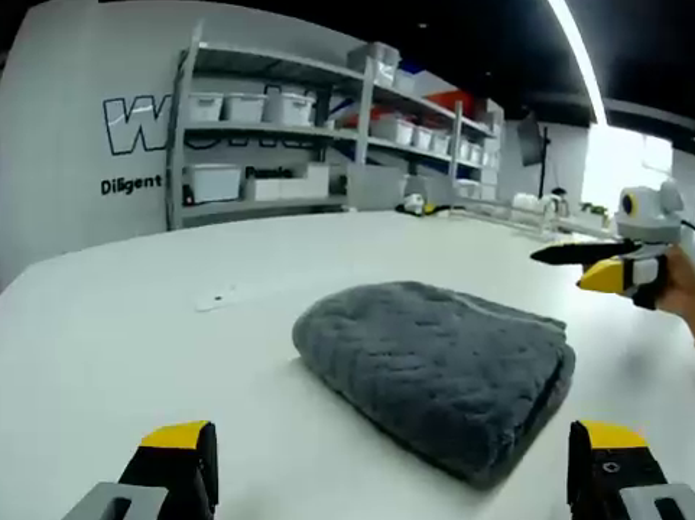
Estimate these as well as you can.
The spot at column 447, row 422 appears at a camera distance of 0.4 feet.
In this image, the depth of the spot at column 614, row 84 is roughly 9.1 feet.
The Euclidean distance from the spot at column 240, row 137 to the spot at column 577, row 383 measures 9.1 feet.
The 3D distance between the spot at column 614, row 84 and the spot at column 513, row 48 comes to 6.3 feet.
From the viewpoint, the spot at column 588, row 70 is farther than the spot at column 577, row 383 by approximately 6.2 feet.
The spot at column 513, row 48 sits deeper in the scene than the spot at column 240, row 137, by 1.6 feet.
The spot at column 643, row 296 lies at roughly 0.7 feet from the camera.
